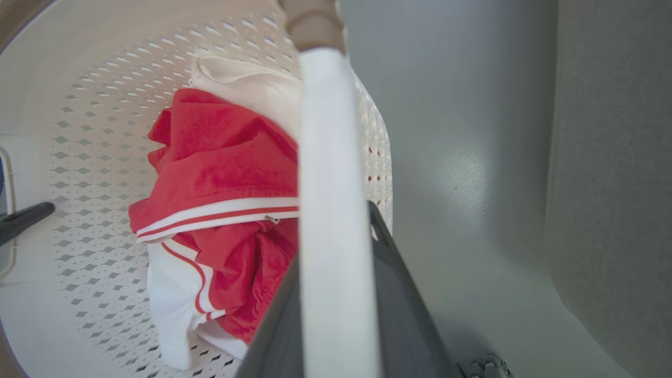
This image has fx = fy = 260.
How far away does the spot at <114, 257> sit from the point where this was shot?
0.235m
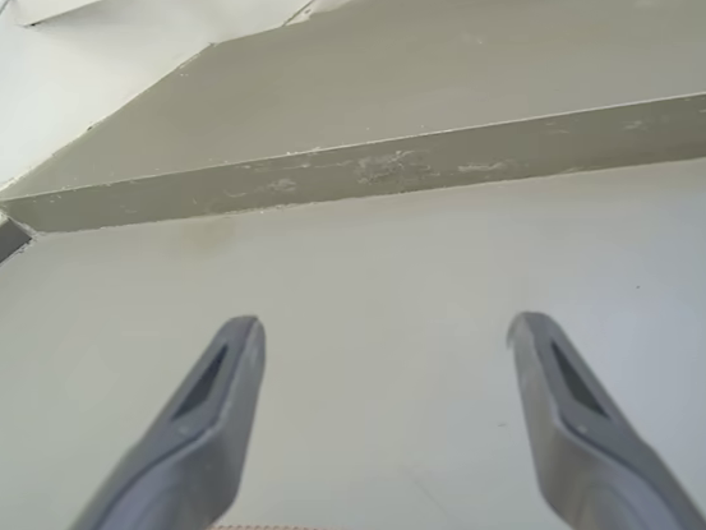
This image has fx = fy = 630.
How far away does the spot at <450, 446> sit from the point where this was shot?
0.486m
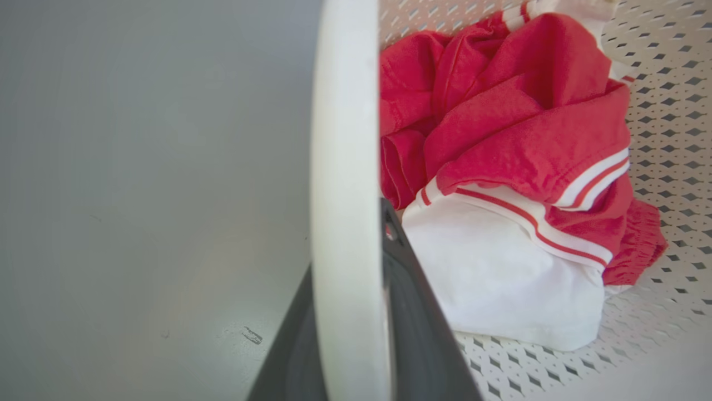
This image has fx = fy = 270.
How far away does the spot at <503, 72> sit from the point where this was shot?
0.173m
